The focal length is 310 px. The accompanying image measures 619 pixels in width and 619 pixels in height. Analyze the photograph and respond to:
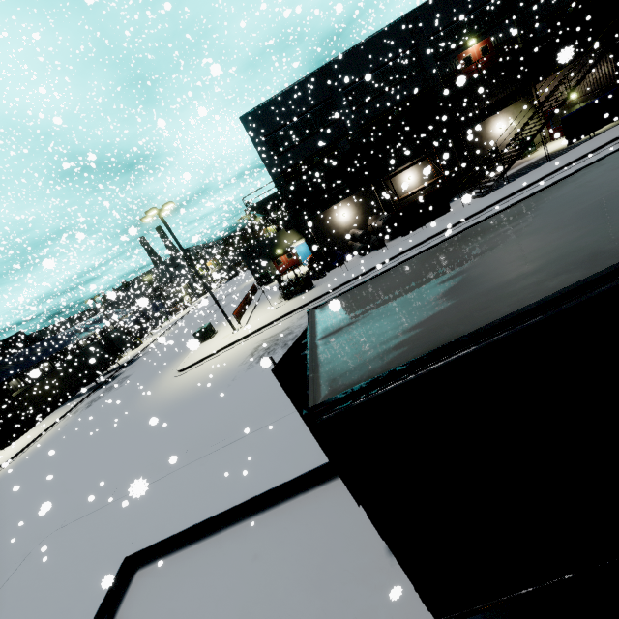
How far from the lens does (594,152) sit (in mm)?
18484

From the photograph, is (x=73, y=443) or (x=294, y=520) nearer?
(x=294, y=520)

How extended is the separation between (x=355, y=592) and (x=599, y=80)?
112 feet

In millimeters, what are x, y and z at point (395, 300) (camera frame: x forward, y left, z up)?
(3564, -986, 106)

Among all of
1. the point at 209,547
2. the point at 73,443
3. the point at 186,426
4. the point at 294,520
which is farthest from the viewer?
the point at 73,443

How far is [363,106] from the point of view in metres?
27.5

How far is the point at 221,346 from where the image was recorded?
21.5 m

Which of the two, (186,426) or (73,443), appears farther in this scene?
(73,443)

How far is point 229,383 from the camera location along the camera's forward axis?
15133 mm

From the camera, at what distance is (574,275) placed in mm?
2264

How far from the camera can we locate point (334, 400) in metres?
2.36

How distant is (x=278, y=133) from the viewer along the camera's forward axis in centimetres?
2798

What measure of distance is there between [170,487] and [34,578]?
4.14 meters

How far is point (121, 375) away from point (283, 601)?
117ft

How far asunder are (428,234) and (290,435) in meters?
16.6

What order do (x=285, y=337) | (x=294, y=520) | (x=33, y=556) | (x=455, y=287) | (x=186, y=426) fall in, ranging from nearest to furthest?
(x=455, y=287) < (x=294, y=520) < (x=33, y=556) < (x=186, y=426) < (x=285, y=337)

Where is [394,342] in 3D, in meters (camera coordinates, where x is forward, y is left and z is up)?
(2.72, -0.74, -0.29)

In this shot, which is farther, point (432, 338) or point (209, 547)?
point (209, 547)

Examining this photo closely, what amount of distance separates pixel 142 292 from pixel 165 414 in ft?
220

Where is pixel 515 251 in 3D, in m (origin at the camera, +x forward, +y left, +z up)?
(3.10, -2.06, 0.58)

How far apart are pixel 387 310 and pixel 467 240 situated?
68.0 inches

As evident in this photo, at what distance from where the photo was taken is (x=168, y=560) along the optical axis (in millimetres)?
7320

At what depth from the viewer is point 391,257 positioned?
19828 mm
